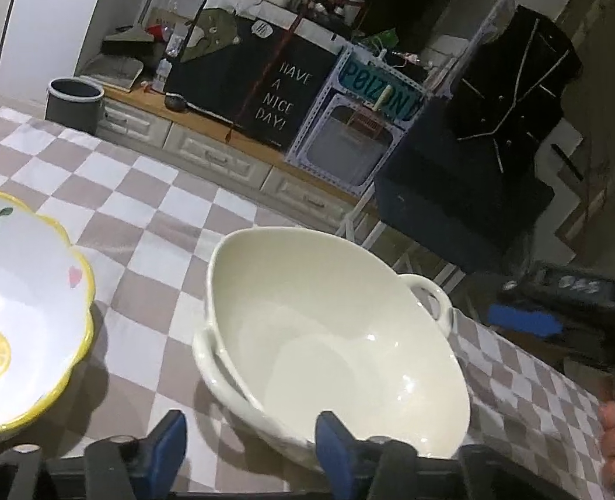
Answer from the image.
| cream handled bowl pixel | (335, 343) |
